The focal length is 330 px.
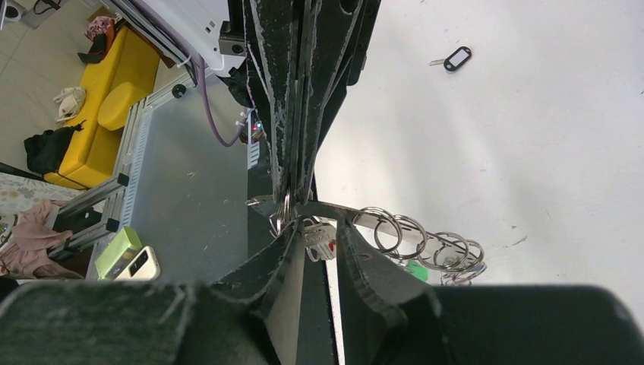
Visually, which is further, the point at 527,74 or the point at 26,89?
the point at 26,89

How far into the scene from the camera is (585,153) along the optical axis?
1.168 feet

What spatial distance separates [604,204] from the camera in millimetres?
328

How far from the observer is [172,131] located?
0.806 m

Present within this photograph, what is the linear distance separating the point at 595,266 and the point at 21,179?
2.739 metres

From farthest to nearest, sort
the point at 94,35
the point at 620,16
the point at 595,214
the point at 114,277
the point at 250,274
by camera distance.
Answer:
the point at 94,35, the point at 114,277, the point at 620,16, the point at 595,214, the point at 250,274

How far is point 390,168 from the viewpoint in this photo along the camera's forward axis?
466 millimetres

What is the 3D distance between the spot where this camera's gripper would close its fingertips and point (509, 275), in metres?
0.286

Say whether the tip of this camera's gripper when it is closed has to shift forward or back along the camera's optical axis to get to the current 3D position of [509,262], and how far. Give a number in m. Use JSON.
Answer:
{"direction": "forward", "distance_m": 0.197}

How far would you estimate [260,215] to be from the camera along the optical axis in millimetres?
544

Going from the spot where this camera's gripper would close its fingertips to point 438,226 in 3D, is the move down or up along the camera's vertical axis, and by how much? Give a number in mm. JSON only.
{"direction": "down", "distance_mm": 33}

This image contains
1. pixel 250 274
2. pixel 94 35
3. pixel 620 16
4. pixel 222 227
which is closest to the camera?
pixel 250 274

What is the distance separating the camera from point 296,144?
0.429ft

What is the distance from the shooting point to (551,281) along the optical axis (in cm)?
32.2

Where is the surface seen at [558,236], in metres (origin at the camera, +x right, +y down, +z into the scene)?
(0.244, 0.052, 0.335)

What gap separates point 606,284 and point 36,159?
9.312ft

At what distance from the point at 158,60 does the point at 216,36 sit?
2851mm

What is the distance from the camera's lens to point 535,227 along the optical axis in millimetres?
349

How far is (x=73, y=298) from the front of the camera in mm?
32

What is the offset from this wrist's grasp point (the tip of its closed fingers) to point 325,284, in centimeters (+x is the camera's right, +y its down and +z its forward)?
(0.5, 11.4, 28.8)

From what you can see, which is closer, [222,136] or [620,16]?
[620,16]

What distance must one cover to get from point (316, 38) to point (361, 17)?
4.2 centimetres

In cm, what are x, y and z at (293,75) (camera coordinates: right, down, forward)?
(-1.1, -4.2, 12.5)

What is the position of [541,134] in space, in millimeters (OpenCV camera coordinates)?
(261, -60, 387)

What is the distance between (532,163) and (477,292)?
16.38 inches

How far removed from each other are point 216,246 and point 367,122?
0.330m

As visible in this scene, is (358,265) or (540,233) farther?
(540,233)
